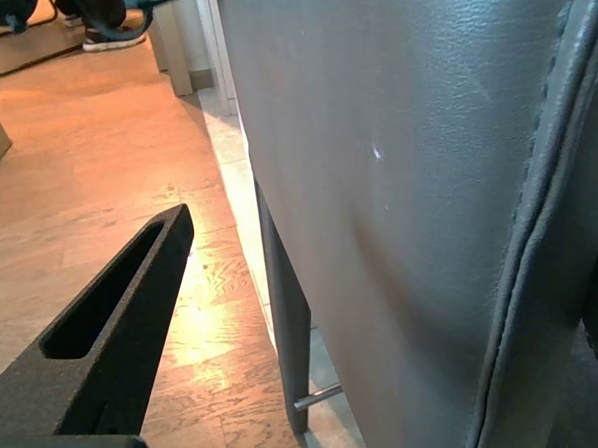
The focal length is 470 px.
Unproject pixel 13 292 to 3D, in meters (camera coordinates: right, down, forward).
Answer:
(-0.636, 0.156, 1.109)

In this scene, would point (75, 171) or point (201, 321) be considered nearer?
point (201, 321)

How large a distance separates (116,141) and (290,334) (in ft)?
4.033

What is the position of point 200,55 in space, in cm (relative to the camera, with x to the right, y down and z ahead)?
(-35.8, -62.2, 179.8)

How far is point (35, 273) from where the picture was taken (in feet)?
3.773

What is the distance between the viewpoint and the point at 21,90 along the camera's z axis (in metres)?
2.038

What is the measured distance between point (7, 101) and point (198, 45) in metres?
0.824

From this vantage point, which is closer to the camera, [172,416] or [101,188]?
[172,416]

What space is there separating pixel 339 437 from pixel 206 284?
0.456 m

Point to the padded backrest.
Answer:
(389,112)

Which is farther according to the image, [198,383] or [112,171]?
[112,171]

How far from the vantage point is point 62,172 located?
1.497m

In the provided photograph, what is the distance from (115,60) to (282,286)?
2018 millimetres

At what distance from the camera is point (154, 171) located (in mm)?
1461

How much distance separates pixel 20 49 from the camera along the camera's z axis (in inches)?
93.23

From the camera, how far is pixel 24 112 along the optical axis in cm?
186.5

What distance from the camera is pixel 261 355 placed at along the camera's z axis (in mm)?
909

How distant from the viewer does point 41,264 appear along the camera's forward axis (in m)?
1.176
